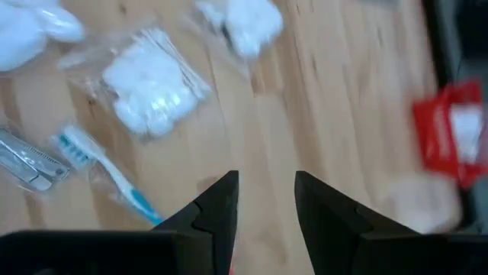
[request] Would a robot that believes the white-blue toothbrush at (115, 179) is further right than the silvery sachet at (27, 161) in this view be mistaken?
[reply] No.
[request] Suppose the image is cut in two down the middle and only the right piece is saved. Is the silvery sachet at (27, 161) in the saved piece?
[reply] No.
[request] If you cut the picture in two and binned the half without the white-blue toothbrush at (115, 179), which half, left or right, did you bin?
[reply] Right.
